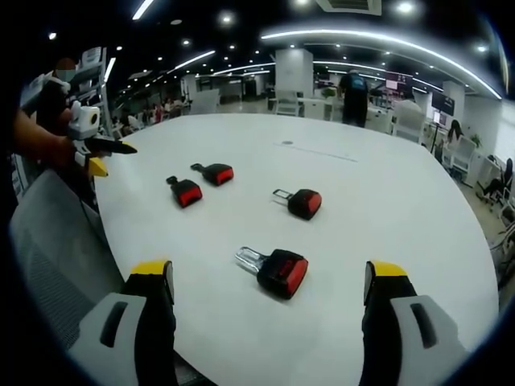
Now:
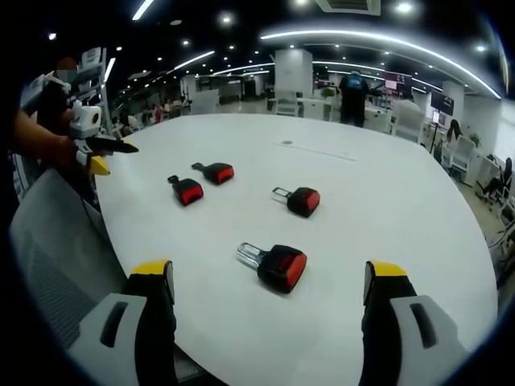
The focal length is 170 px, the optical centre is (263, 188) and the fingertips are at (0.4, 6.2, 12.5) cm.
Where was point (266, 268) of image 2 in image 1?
[266, 274]
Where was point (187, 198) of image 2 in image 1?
[185, 199]
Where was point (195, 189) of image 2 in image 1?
[193, 190]
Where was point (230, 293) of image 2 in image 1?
[229, 298]
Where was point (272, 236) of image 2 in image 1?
[272, 238]
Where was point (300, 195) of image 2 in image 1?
[301, 197]
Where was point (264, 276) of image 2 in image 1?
[264, 281]
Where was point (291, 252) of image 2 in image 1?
[292, 257]
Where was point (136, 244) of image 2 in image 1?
[134, 245]
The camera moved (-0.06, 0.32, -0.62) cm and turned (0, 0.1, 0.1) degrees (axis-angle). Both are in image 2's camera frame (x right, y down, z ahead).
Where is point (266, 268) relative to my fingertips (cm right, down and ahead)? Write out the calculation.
Same point in image 1: (266, 274)
Lens distortion: small
Without the rotation = (266, 274) rotated by (0, -0.1, -0.1) degrees = (266, 274)
Disparity in y = 274 - 268 = 6 px, too small to triangulate
Depth ~ 18.2 cm
Right of the camera ~ 0.3 cm
Down from the camera ~ 9.3 cm
Offset = (right, down, depth) - fingertips = (0.3, 9.3, 18.2) - (0.4, 6.2, 12.5) = (-0.1, 3.1, 5.7) cm
Between the fingers? no
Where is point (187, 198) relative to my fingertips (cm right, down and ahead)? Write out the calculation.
Same point in image 1: (185, 199)
Lens distortion: small
Without the rotation = (185, 199) rotated by (0, -0.1, -0.1) degrees = (185, 199)
Disparity in x = 185 - 187 = -2 px, too small to triangulate
Depth ~ 31.7 cm
Right of the camera ~ -15.4 cm
Down from the camera ~ 1.9 cm
Offset = (right, down, depth) - fingertips = (-15.4, 1.9, 31.7) - (0.4, 6.2, 12.5) = (-15.8, -4.3, 19.2) cm
Between the fingers? no
